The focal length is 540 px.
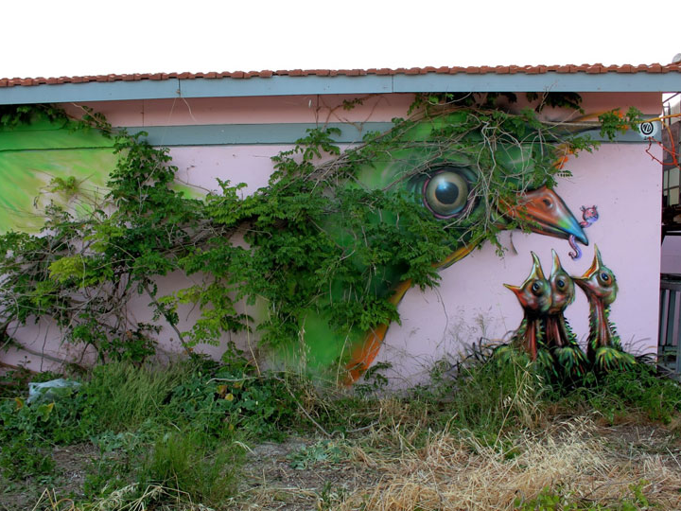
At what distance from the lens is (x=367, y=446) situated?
4.68 metres

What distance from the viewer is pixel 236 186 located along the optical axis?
5833mm

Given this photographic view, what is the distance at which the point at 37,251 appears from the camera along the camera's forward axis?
608cm

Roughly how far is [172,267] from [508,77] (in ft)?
13.5

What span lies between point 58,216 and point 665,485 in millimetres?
6530

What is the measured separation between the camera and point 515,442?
15.3 feet

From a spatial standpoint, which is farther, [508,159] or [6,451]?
[508,159]

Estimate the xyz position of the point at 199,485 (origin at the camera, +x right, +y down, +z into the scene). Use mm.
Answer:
(-943, 1536, 3574)

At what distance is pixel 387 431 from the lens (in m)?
5.06

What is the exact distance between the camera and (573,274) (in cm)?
619

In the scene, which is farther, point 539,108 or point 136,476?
point 539,108

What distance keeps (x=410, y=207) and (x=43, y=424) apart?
412cm

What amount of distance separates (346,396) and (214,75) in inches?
147

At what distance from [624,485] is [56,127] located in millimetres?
6754

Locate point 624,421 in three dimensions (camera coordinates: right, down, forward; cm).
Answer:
(285, 167, 546)

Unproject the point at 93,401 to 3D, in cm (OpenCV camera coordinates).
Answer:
(-232, 137, 501)

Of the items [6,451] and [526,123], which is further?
[526,123]

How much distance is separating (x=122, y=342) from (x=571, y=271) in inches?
204

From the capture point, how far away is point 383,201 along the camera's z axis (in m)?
5.84

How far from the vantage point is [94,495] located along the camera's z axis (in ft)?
11.7

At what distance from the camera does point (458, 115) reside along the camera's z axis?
20.2 ft
